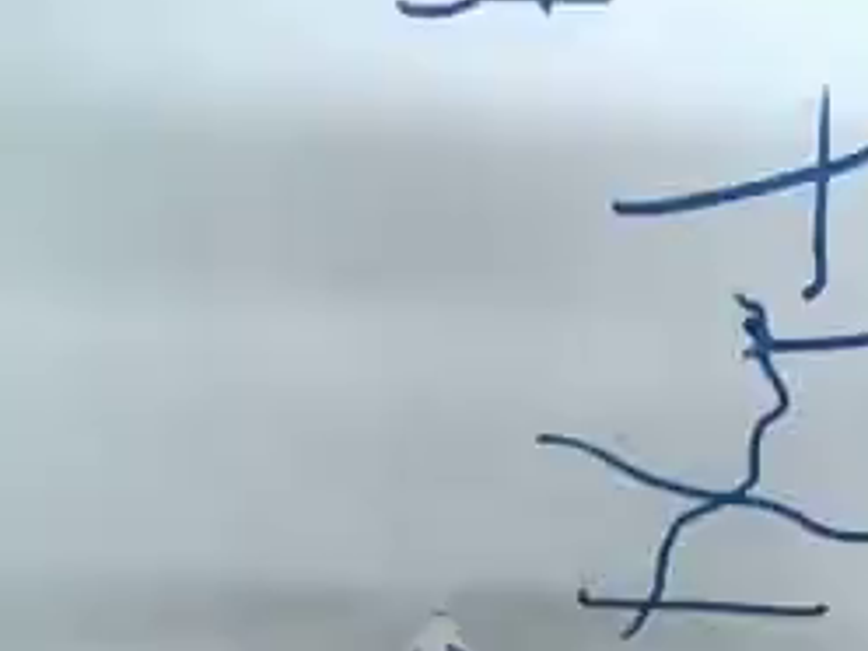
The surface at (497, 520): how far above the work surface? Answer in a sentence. The surface at (497, 520) is 0.0 inches above the work surface.
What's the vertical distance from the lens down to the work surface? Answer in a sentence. The lens's height over the work surface is 10.0 inches.
